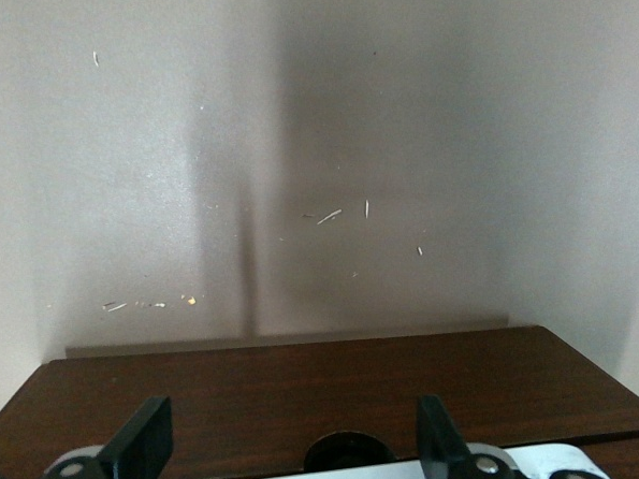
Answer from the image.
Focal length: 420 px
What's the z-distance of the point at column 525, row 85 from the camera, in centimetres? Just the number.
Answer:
25.4
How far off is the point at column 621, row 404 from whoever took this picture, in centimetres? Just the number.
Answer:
21.4
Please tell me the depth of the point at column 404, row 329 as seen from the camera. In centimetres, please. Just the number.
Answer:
29.0
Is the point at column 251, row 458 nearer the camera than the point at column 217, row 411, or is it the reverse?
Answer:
point at column 251, row 458
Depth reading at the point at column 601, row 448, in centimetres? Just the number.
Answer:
18.5
